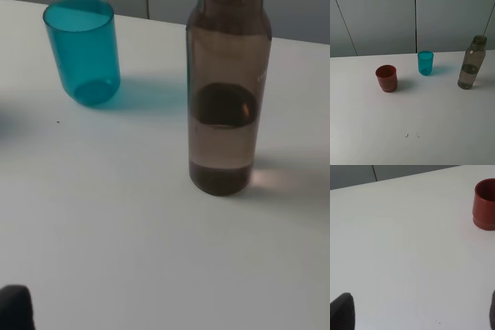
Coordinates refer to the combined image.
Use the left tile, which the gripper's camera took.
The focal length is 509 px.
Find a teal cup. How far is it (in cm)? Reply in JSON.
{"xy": [84, 51], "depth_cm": 52.2}
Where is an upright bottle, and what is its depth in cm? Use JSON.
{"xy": [230, 93], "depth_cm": 39.8}
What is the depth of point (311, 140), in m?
0.552
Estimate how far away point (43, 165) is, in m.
0.510
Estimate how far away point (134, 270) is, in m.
0.432
